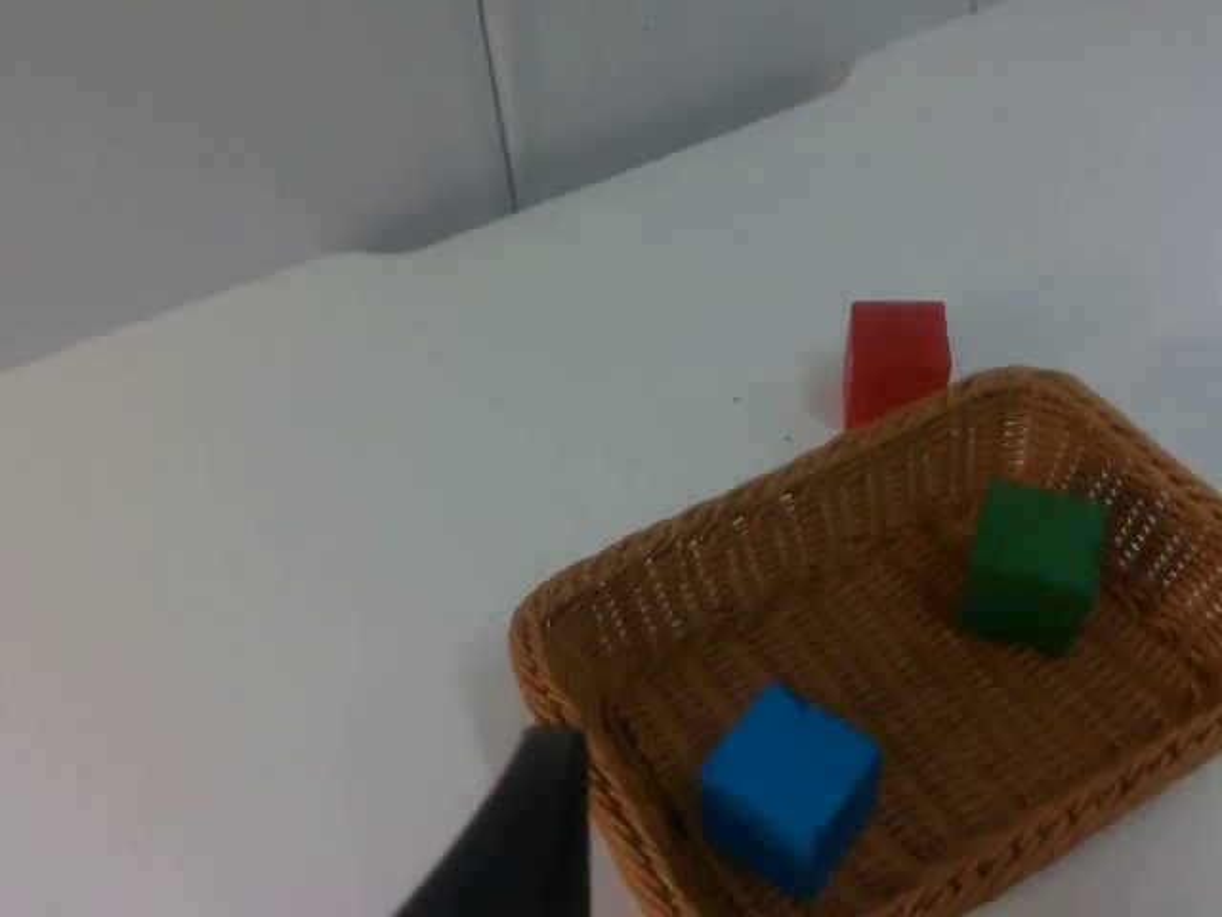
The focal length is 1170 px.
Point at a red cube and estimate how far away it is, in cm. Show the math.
Position in the image: (898, 354)
Edges: (844, 364), (949, 364)
Size in the image = 949 - 844 = 105 px
Real size ≈ 5.1 cm
Depth = focal length * real size / size in the image = 1170 * 5.1 / 105 = 56.8 cm
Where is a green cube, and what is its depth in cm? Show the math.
Position in the image: (1033, 574)
Edges: (1016, 645), (1053, 491)
Size in the image = sqrt((1053 - 1016)^2 + (645 - 491)^2) = 158 px
Real size ≈ 6.8 cm
Depth = focal length * real size / size in the image = 1170 * 6.8 / 158 = 50.4 cm
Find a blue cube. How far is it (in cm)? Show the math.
Position in the image: (791, 778)
Edges: (739, 863), (834, 717)
Size in the image = sqrt((834 - 739)^2 + (863 - 717)^2) = 174 px
Real size ≈ 6.7 cm
Depth = focal length * real size / size in the image = 1170 * 6.7 / 174 = 45.1 cm
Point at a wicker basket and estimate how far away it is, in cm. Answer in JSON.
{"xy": [812, 581], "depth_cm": 54.3}
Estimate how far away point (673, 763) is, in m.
0.49
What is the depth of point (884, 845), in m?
0.46
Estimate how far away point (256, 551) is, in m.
0.59
